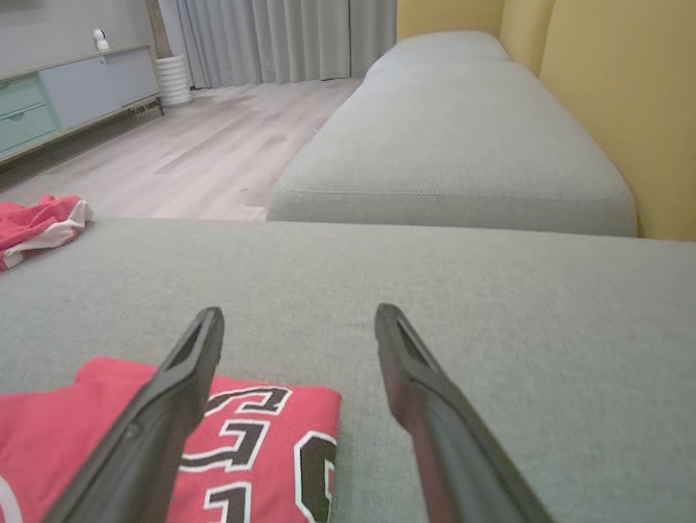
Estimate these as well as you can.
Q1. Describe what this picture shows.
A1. A two-fingered gripper is held above a grey sofa with red fabric items on it, in a room with a light wood floor, a low cabinet, a potted plant and grey curtains.

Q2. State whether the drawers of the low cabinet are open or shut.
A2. The drawers of the low cabinet are shut.

Q3. So how far away from us is the spot at 661,97 in this picture, in cm? Just the number.
A3. 60.2

Q4. Check which of the point at 591,507 and the point at 452,241 is farther from the camera.
A4. point at 452,241

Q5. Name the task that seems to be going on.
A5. Handling or folding clothes

Q6. What's the camera-distance offset of the point at 166,30 beyond the point at 432,159, in cm? Just the number.
A6. 251.8

